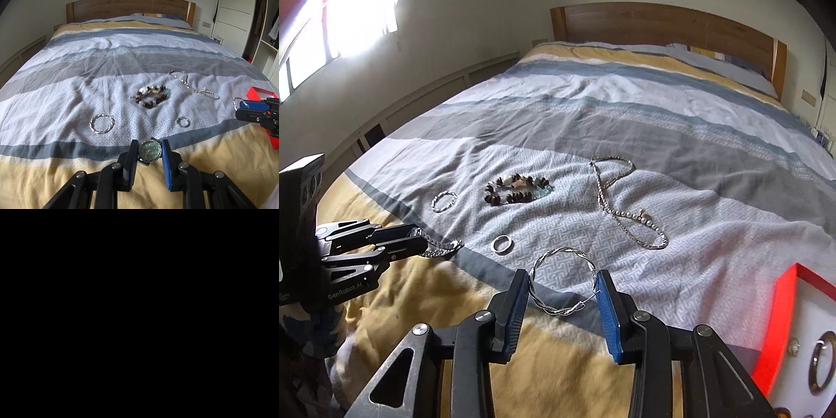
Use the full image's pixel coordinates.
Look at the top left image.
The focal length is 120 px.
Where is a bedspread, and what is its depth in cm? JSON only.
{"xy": [93, 62], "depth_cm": 32.4}
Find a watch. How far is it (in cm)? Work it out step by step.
Pixel: (150, 150)
Edges: (149, 163), (150, 138)
Apparent span = sqrt((150 - 149)**2 + (163 - 138)**2) = 25 px
Real span ~ 2.5 cm
Depth = focal length * real span / apparent span = 120 * 2.5 / 25 = 12.0 cm
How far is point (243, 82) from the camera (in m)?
0.340
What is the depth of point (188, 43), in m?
0.606
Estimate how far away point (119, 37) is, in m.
0.575
